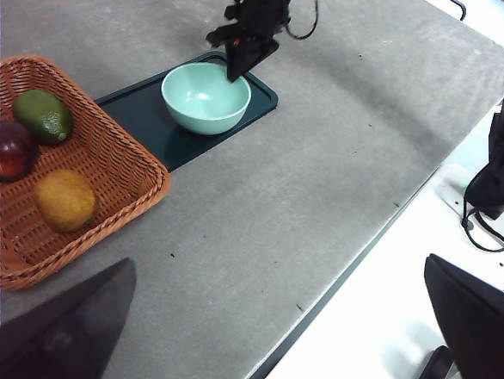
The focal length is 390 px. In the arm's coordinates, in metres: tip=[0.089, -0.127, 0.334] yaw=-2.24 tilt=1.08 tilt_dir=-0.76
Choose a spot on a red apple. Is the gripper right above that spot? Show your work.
Red apple: at (18, 144)
Spot straight below the gripper: below the picture
Offset right in the picture ≈ -0.258 m
Offset up in the picture ≈ 0.255 m
Picture right, in the arm's axes = (cos(yaw), sin(yaw)) = (cos(-2.24), sin(-2.24)) = (-0.620, -0.784)
Picture up, in the arm's axes = (-sin(yaw), cos(yaw)) = (0.784, -0.620)
Move = offset right × picture right + offset up × picture up = -0.258 × (-0.620, -0.784) + 0.255 × (0.784, -0.620) = (0.360, 0.044) m
New position = tip + move = (0.089, -0.127) + (0.360, 0.044) = (0.449, -0.083) m
Length of the move = √(0.360² + 0.044²) = 0.363 m
Lined up (within 0.02 m)? 0.363 ≥ 0.02, so no
